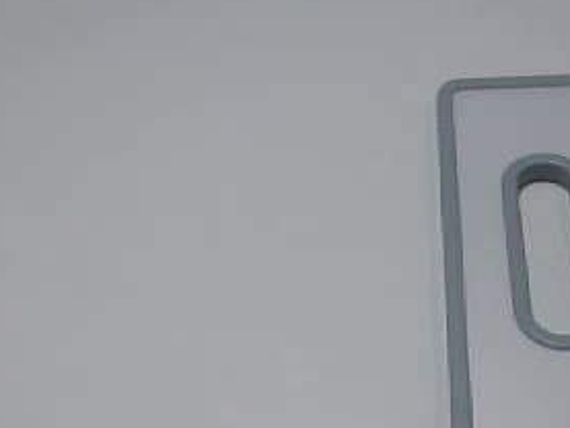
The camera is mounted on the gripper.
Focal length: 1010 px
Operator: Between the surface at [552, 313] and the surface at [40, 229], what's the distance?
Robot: About 23.9 cm
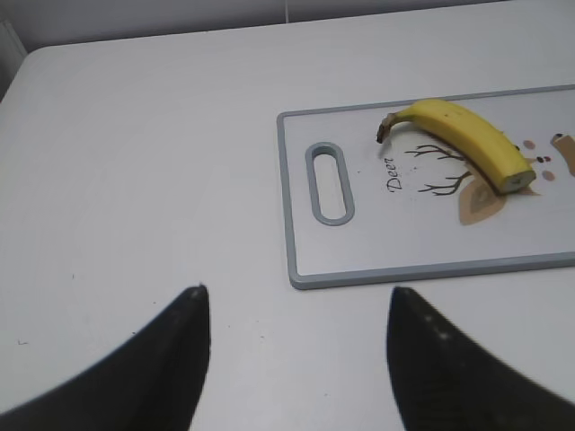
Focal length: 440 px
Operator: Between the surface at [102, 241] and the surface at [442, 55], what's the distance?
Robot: About 46.5 cm
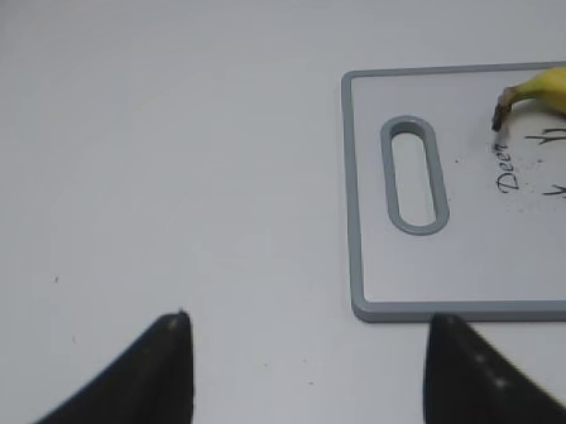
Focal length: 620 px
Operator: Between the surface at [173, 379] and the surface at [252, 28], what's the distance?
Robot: About 50.5 cm
